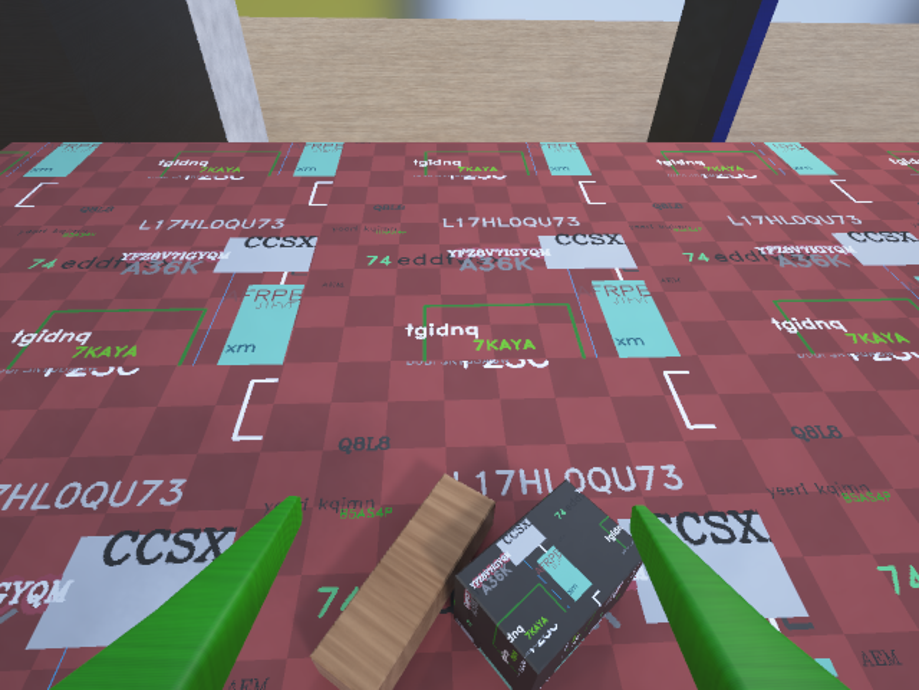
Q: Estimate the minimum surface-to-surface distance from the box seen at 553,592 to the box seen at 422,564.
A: roughly 0.7 cm
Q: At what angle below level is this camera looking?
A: roughly 44°
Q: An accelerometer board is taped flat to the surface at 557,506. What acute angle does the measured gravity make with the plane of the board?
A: roughly 90°
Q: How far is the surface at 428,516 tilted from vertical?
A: roughly 90°
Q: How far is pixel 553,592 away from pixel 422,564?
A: roughly 6.1 cm
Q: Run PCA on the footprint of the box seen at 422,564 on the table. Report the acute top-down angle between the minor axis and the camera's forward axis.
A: roughly 58°
